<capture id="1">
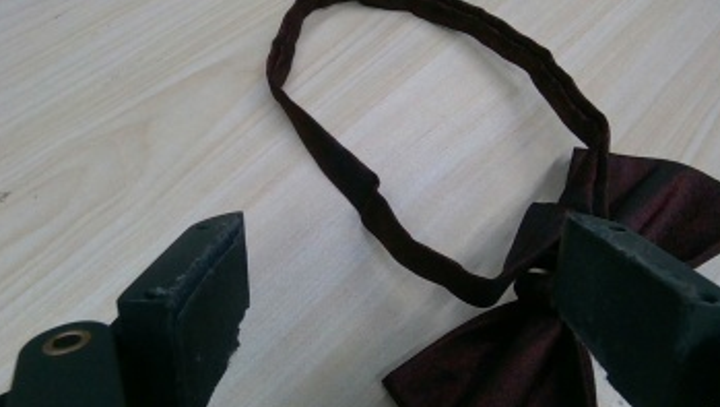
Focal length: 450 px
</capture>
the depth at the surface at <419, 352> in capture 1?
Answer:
About 5.3 inches.
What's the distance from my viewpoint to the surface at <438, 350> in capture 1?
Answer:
About 5.2 inches.
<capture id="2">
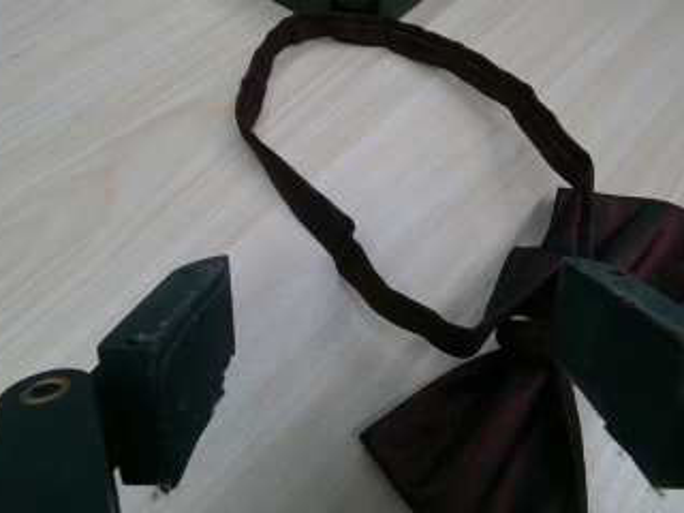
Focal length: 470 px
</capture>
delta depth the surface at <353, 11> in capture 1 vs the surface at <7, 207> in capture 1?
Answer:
About 1.9 inches.
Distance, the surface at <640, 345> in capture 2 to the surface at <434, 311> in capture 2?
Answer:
About 3.2 inches.
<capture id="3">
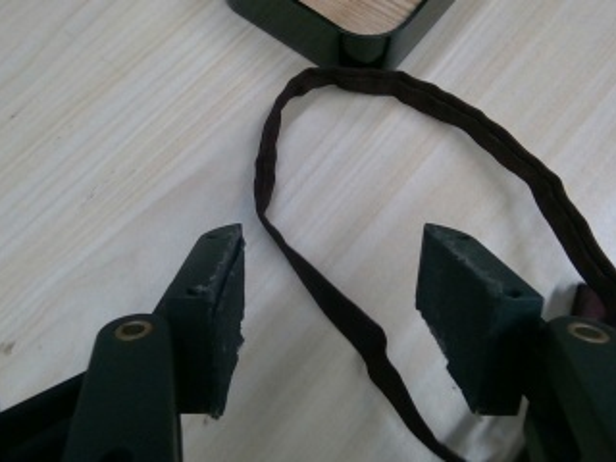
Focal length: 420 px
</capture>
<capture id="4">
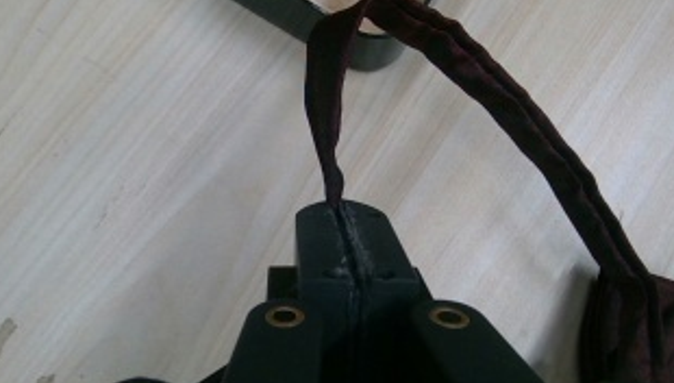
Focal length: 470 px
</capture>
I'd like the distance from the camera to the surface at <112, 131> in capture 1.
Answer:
About 7.3 inches.
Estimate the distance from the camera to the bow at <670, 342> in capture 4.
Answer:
About 7.0 inches.
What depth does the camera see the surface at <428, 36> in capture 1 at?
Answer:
About 8.1 inches.
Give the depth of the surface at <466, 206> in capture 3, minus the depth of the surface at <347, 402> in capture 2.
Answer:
1.3 inches.
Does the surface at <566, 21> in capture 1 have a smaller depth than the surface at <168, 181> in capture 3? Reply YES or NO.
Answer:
NO.
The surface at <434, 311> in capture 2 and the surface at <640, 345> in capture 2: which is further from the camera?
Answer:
The surface at <434, 311> in capture 2.
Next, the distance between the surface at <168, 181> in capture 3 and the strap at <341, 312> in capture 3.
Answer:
About 3.5 inches.
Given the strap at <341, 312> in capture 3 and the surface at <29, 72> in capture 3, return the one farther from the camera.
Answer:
The surface at <29, 72> in capture 3.
